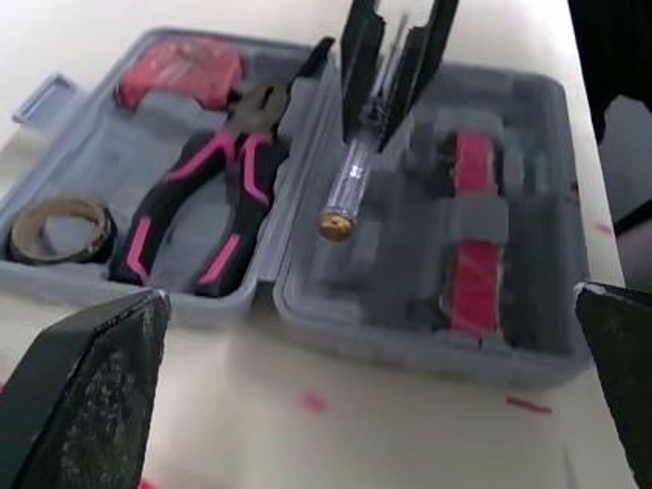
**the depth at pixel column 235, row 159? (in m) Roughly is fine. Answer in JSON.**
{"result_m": 0.28}

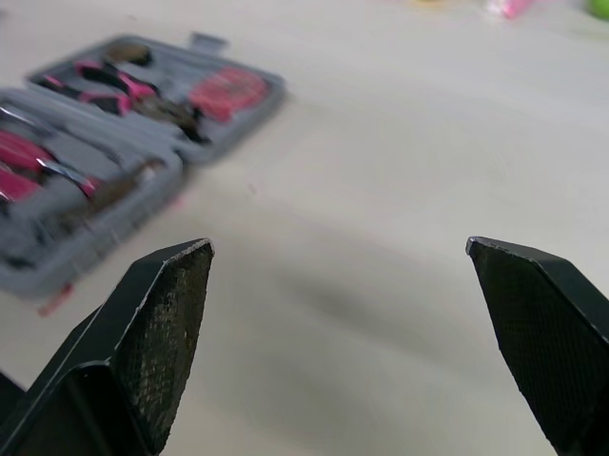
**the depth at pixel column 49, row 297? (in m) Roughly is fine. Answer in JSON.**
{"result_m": 0.19}

